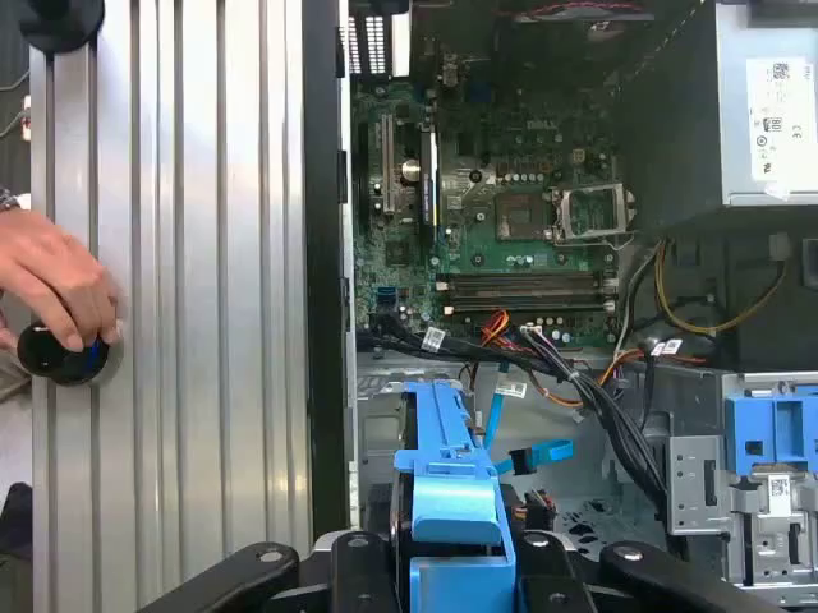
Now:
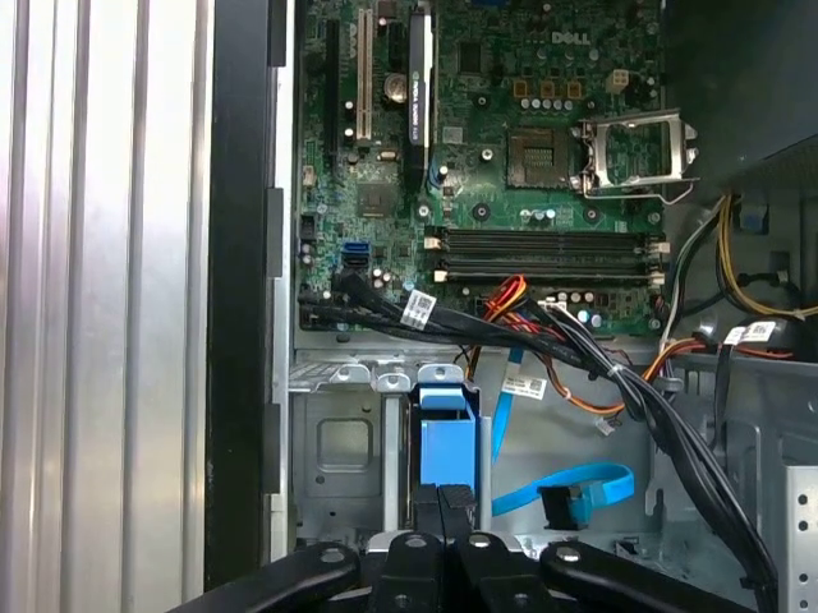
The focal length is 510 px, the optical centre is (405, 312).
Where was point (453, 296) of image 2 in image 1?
[458, 323]
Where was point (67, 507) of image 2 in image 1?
[181, 486]
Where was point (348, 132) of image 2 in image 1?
[377, 206]
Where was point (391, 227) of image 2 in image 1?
[411, 274]
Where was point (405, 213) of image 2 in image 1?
[421, 263]
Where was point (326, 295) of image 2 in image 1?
[366, 326]
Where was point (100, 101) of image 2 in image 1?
[192, 186]
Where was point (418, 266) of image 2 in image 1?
[432, 301]
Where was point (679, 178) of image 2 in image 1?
[623, 231]
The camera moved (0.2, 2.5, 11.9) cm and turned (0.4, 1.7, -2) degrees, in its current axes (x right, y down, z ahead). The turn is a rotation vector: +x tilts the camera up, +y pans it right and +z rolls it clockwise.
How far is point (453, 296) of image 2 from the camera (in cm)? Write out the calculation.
Match in image 1: (458, 323)
Lens distortion: small
With the camera's turn undone = (458, 323) rotated by (-0.4, -1.7, 2) degrees = (442, 328)
Parallax in y = 328 - 296 = 32 px
Pixels from centre = 328 - 312 = 16 px
Depth = (focal length * move down - pixels from centre * move ahead) / parallax = (510 * 2.5 - 16 * 11.9) / 32 = (1275 - 190.4) / 32 = 1084.6 / 32 = 33.9 cm
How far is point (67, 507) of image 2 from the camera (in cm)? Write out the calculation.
Match in image 1: (181, 486)
Lens distortion: small
With the camera's turn undone = (181, 486) rotated by (-0.4, -1.7, 2) degrees = (156, 484)
Parallax in x = 156 - 67 = 89 px
Pixels from centre = 156 - 405 = -249 px
Depth = (focal length * move right - pixels from centre * move ahead) / parallax = (510 * 0.2 - (-249) * 11.9) / 89 = (102 - (-2963.1)) / 89 = 3065.1 / 89 = 34.4 cm
